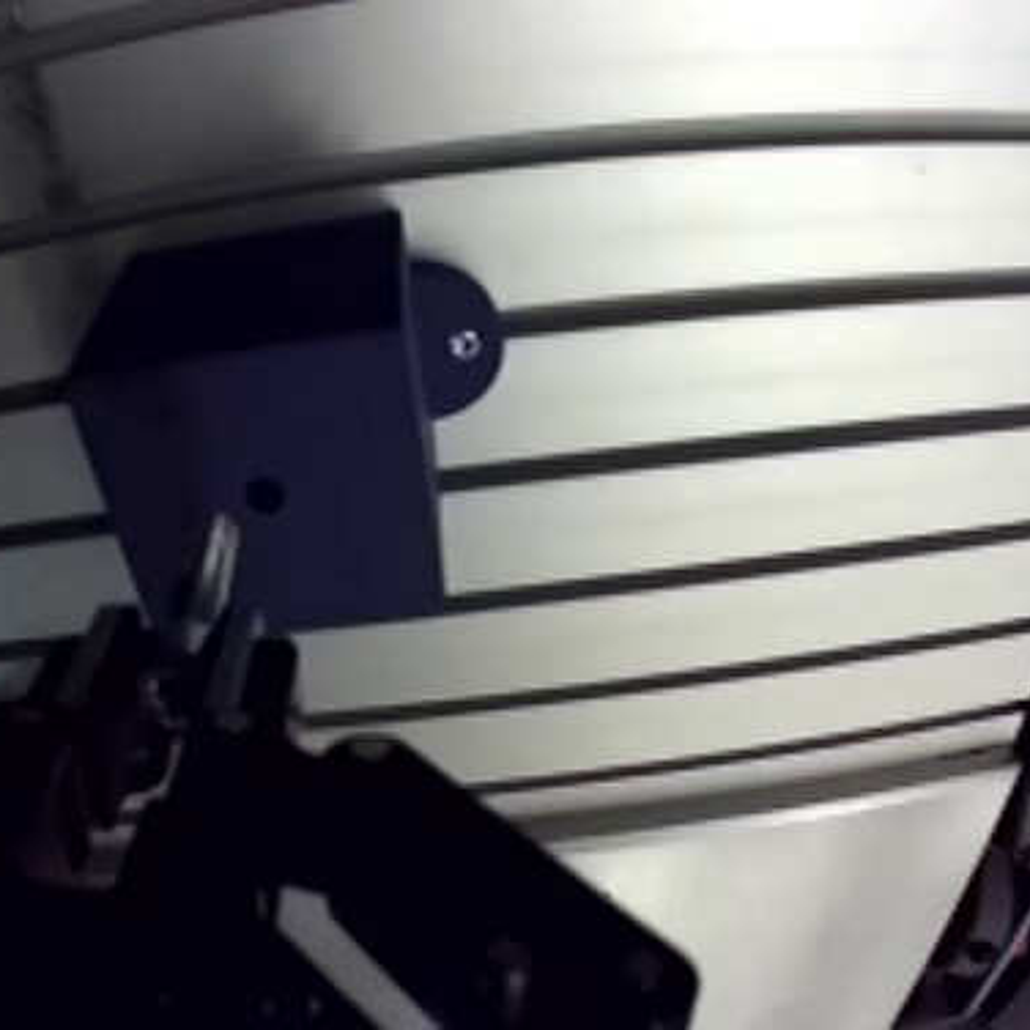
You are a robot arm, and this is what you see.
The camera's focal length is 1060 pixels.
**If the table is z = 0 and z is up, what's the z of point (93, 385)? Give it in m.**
around 0.070 metres

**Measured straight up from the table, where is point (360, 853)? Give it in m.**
around 0.189 metres

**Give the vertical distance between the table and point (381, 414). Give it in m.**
around 0.070 metres

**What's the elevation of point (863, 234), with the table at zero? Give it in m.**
around 0.000 metres

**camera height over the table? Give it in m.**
around 0.262 metres

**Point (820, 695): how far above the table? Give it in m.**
around 0.000 metres

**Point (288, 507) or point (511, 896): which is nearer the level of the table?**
point (288, 507)

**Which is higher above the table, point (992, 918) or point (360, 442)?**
point (360, 442)

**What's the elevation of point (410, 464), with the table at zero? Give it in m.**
around 0.070 metres

